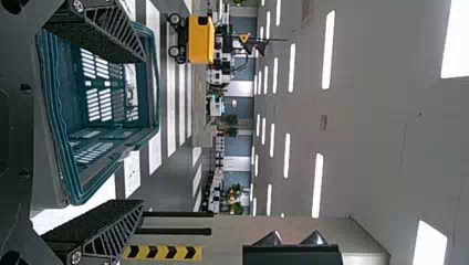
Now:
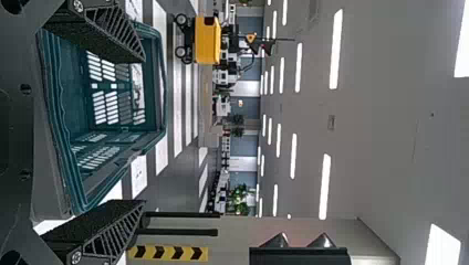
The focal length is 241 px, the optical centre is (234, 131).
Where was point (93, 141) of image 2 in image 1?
[87, 138]
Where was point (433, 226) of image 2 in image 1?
[421, 223]
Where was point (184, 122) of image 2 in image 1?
[177, 121]
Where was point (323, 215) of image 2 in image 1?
[316, 214]
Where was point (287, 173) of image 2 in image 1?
[280, 173]
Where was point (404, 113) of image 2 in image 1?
[394, 112]
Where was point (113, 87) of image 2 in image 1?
[106, 85]
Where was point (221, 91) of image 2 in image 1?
[215, 90]
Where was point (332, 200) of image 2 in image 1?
[324, 199]
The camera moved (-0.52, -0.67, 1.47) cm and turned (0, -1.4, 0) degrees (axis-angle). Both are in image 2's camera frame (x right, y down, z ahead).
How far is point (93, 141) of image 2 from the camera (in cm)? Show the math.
Same point in image 1: (87, 138)
Lens distortion: small
Without the rotation = (87, 138) rotated by (0, 1.4, 0) degrees = (95, 138)
Shift in y = 138 − 141 = -3 px, too small to triangulate
Depth ≈ 41.6 cm
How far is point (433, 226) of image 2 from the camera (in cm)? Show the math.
Same point in image 1: (421, 223)
Lens distortion: small
Without the rotation = (421, 223) rotated by (0, 1.4, 0) degrees = (431, 225)
Shift in x = 431 − 433 = -2 px, too small to triangulate
Depth ≈ 196.2 cm
